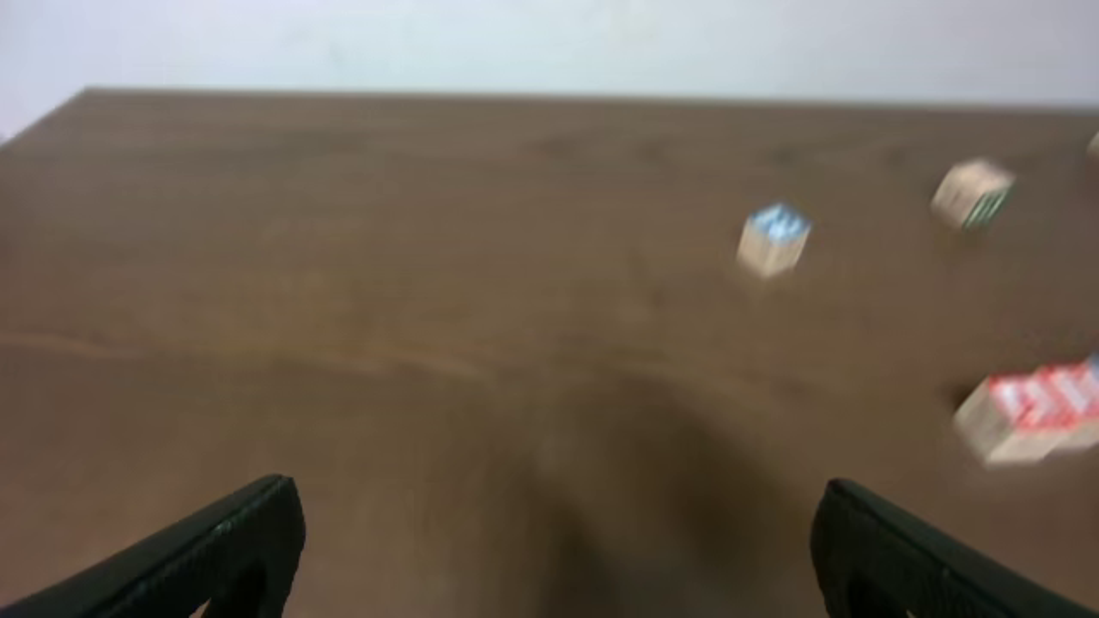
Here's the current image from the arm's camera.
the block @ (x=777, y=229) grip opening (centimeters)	4.0
